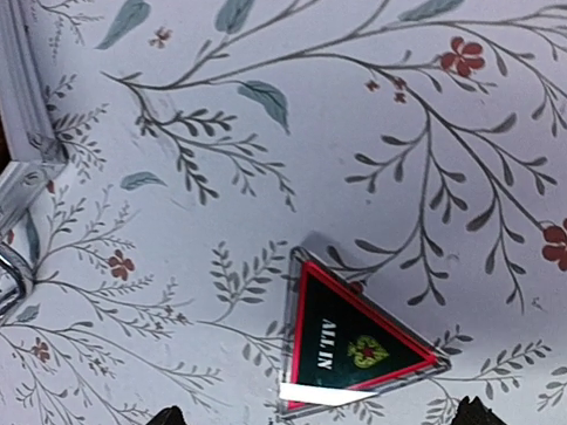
(1) Work out how far the point at (277,321) is from the point at (504,364).
A: 8.7 cm B: 1.9 cm C: 4.1 cm
Solution: A
(2) From this vantage point, how far off is the point at (542,137)?
A: 8.0 cm B: 16.9 cm C: 11.6 cm D: 5.5 cm
Solution: C
(3) Which is closer: the point at (504,364), the point at (31,171)?
A: the point at (31,171) B: the point at (504,364)
Solution: B
